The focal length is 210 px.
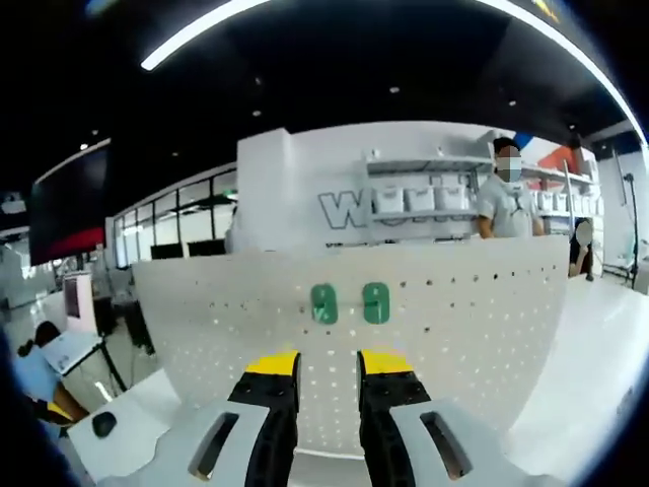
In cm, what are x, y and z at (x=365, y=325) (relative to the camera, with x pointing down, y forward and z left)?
(7.6, 21.1, -3.8)

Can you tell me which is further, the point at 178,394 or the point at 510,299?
the point at 178,394

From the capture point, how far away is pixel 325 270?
8.36 inches

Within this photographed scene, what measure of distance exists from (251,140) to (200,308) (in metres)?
2.979

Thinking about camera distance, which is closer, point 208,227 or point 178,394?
point 178,394

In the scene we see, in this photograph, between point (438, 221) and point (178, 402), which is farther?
point (438, 221)

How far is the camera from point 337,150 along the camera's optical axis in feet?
8.553

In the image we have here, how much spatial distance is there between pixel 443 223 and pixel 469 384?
2.558 meters

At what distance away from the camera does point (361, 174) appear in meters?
2.585

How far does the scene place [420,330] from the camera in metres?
0.199

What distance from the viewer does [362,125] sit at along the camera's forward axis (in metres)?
2.494

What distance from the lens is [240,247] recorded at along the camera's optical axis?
8.593 ft

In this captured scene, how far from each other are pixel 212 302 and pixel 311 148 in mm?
2829

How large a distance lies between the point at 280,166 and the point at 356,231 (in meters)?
1.284

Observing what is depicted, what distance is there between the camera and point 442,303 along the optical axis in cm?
19.1

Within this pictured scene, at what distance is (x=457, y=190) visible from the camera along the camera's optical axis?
1.817 m

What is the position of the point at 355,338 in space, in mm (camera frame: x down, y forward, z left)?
(92, 215, -28)

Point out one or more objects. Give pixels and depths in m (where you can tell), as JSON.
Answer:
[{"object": "white pegboard", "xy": [406, 335], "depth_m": 0.203}, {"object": "person", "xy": [507, 198]}]
